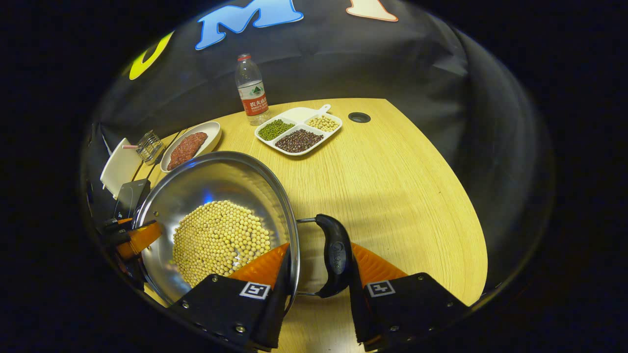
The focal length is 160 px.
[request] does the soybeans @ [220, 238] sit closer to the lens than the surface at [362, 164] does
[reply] yes
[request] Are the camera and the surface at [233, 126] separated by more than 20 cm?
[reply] yes
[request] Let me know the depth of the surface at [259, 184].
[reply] 18.0 cm
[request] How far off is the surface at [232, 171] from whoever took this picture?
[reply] 19.2 cm
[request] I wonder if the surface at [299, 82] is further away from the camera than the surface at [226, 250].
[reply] yes
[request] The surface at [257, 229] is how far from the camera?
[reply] 18.3 cm
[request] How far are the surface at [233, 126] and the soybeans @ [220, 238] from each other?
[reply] 35.9 cm
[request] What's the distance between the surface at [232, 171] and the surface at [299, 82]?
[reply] 38.3 cm
